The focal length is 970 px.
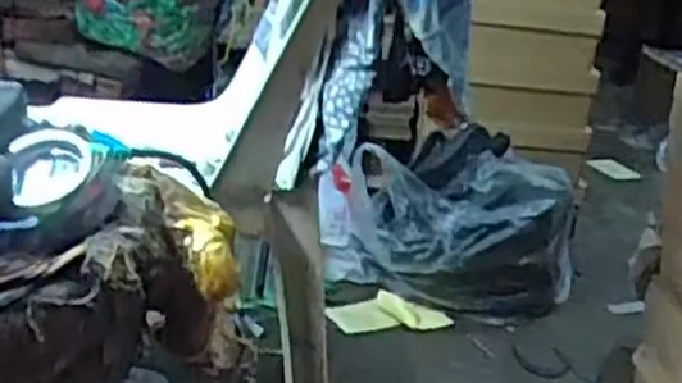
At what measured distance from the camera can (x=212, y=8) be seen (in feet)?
5.72

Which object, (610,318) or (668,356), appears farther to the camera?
(610,318)

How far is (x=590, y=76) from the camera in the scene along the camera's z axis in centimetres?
192.2

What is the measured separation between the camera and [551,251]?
5.377 ft

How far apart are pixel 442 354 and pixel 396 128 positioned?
547mm

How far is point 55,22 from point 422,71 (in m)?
0.99

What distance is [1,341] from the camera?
36.1 centimetres

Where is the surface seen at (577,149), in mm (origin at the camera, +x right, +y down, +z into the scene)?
(479, -86, 1958)

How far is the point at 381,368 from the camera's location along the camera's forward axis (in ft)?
4.63

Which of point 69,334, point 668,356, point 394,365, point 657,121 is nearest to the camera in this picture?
point 69,334

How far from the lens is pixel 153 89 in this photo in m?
1.82

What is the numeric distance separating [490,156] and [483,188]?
3.06 inches

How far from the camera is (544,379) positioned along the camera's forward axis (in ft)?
4.84

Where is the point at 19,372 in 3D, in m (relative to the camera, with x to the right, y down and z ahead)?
(-0.120, 0.068, 0.367)

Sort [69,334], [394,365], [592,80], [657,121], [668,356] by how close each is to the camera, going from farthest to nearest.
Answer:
[657,121], [592,80], [394,365], [668,356], [69,334]

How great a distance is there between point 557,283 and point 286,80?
840 millimetres

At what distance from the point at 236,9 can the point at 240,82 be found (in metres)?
0.58

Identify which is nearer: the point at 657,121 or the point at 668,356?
the point at 668,356

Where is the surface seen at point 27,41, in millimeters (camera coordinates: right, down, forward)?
(-558, -267, 1727)

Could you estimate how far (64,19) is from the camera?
1729 millimetres

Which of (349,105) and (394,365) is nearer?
(349,105)

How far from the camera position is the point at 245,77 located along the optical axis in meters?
1.21

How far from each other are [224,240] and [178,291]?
0.04 m
